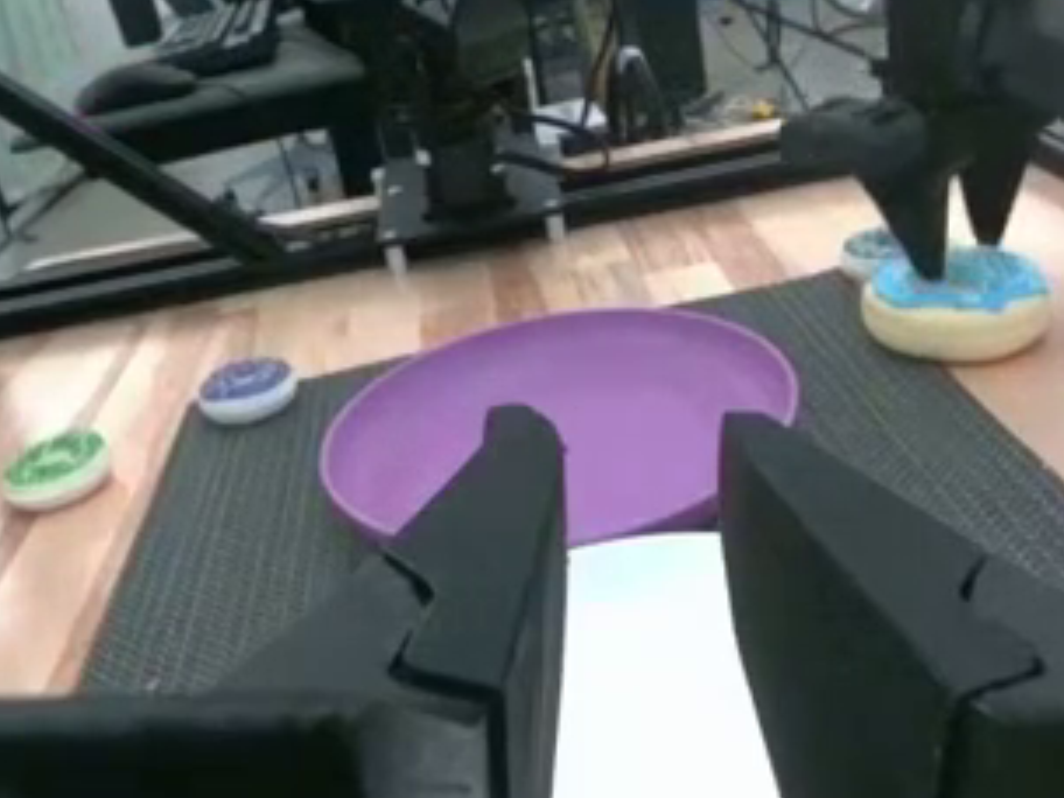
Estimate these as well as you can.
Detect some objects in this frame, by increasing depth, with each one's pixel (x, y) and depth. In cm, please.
- purple plate: [638, 400], 50.8 cm
- purple frosted donut: [243, 393], 57.7 cm

